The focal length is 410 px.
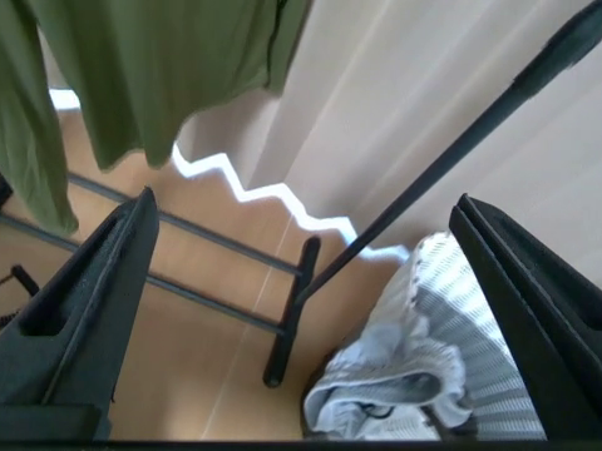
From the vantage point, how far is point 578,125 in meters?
0.748

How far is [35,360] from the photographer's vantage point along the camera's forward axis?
3.62 inches

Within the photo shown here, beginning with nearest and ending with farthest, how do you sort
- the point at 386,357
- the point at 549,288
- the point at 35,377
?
the point at 35,377, the point at 549,288, the point at 386,357

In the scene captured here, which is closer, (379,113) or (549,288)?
(549,288)

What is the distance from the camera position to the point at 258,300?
3.085 ft

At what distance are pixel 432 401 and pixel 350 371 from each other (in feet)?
0.372

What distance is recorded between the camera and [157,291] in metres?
0.874

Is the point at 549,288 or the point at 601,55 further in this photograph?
the point at 601,55

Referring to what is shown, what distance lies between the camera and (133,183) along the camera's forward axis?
0.938m

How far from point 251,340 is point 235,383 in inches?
3.86

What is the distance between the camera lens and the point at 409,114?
2.621 feet

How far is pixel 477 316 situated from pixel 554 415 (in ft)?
2.177

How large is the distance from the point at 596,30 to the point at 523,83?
66 mm

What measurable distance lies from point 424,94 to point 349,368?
1.663 ft

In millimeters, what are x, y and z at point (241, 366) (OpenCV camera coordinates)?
(-129, 305, 869)

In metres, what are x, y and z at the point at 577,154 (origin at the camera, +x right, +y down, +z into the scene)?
(0.516, -0.133, 0.784)

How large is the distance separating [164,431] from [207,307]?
0.846 ft

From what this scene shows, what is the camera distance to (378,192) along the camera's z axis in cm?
99.3

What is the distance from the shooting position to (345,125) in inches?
33.83

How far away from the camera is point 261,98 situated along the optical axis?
2.716 feet

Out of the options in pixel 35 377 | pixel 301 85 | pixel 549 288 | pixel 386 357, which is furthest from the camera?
pixel 301 85

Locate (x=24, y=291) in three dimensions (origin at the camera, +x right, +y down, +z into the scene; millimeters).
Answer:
(-560, 134, 783)

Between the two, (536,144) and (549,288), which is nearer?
(549,288)
